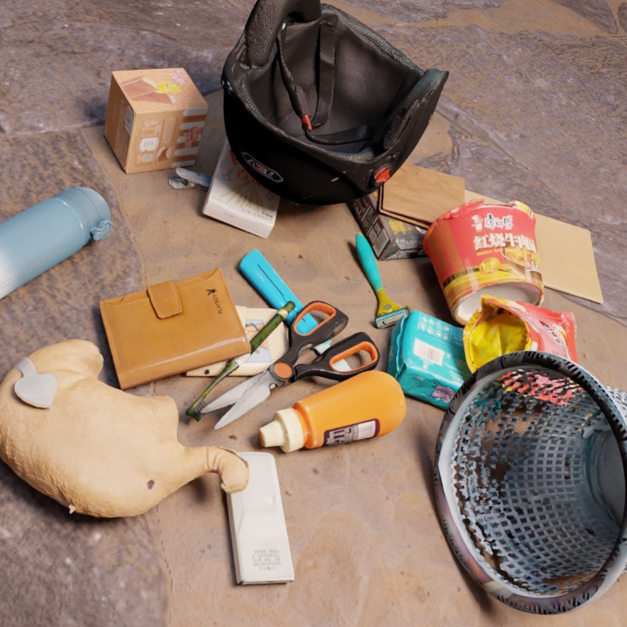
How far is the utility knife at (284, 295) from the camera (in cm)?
88.4
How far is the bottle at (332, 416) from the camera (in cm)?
78.5
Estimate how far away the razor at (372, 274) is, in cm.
95.4
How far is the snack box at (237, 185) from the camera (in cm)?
99.5
